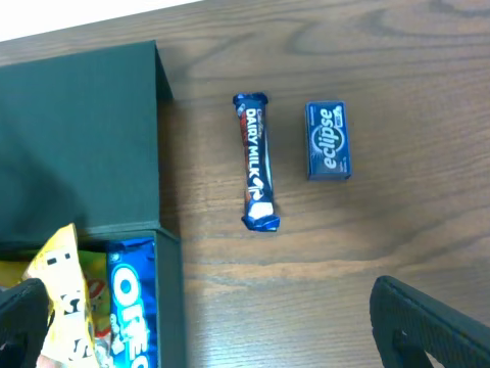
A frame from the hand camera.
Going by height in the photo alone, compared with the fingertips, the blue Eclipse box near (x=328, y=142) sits higher.
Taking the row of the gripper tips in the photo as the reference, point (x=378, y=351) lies below it.
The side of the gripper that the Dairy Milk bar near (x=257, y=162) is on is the right.
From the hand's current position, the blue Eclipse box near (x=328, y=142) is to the right.
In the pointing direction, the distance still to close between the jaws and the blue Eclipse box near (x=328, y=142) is 24 centimeters.
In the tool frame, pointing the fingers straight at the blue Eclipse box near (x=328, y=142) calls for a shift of 12 centimeters to the right and 3 centimeters down.
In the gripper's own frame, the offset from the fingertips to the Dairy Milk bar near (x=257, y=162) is 5 centimeters to the right, 4 centimeters down and 22 centimeters forward.
